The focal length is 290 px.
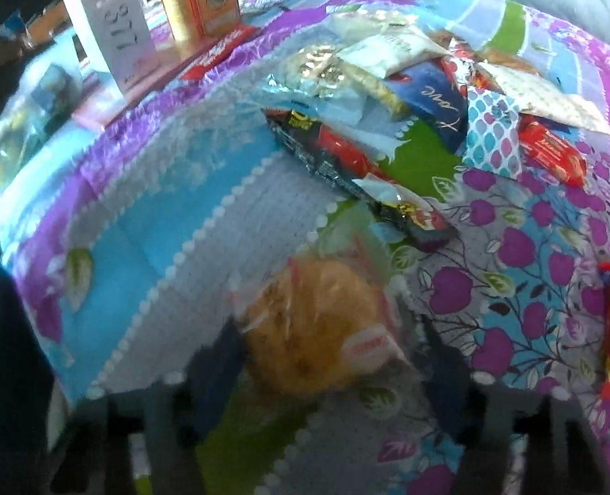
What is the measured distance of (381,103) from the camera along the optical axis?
183 mm

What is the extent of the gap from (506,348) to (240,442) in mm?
126

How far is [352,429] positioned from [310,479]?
29 millimetres

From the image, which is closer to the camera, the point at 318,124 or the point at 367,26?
the point at 318,124

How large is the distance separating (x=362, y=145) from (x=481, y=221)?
8.6 centimetres

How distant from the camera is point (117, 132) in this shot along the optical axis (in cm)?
22.1

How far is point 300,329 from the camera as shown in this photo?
93 millimetres

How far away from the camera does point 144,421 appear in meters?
0.053

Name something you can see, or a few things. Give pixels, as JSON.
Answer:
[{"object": "clear-wrapped golden bun", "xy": [315, 328]}]

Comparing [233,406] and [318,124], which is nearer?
[233,406]

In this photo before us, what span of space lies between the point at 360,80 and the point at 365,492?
23.8cm

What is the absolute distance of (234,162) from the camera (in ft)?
0.588

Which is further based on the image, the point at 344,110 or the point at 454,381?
the point at 344,110

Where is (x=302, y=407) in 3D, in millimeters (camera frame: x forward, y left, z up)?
(104, 2, -65)

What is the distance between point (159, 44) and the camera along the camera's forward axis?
366 millimetres

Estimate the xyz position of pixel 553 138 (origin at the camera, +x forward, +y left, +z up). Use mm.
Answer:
(142, -182, 82)

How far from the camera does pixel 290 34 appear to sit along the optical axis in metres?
0.261

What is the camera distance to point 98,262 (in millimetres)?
158
